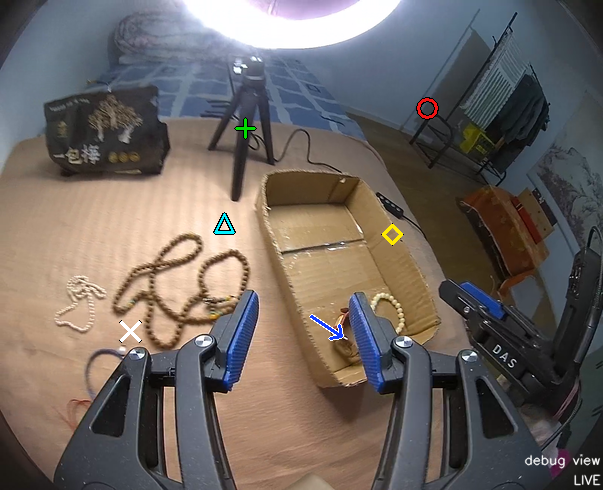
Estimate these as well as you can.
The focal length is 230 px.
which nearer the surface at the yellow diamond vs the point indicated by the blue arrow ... point indicated by the blue arrow
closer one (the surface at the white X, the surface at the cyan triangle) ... surface at the white X
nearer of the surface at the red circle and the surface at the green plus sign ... surface at the green plus sign
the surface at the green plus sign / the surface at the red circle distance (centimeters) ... 216.4
